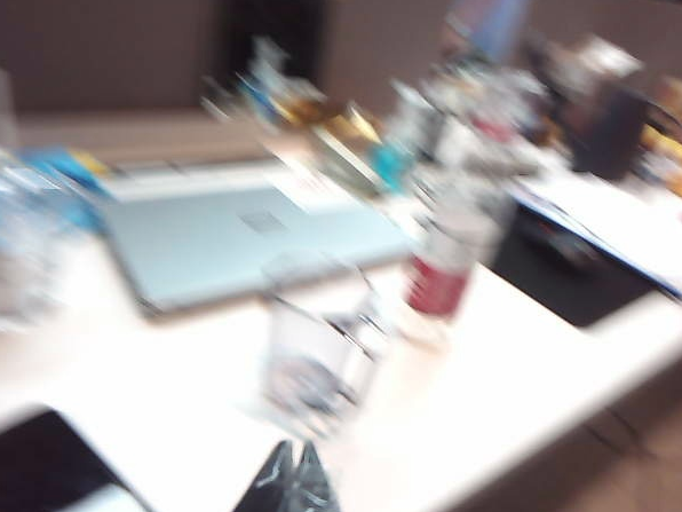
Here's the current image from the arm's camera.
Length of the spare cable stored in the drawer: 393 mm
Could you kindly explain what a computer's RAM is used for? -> RAM temporarily holds the data and programs that a computer is currently using.
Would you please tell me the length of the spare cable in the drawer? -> The spare cable is 393 mm long.
How far away does the point at pixel column 450, row 251 sit from the point where this was shot? Tell me briefly. -> Estimated at 17.4 in.
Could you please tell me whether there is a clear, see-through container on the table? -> Yes, there is a clear container on the table.
Which is more close to camera, the mug at pixel column 314, row 361 or the point at column 451, row 368? Answer in a sentence. -> It looks like the mug at pixel column 314, row 361 is nearer.
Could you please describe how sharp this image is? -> Blurry, with strong motion blur
From the camera, how far is the point at column 399, row 464? Tell me briefly. -> Estimated at 14.7 in.
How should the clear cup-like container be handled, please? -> Grip it gently and keep it upright
Tell which is farther away: the point at column 151, row 365 or the point at column 661, row 259. Tell me briefly. -> Looks like the point at column 661, row 259.
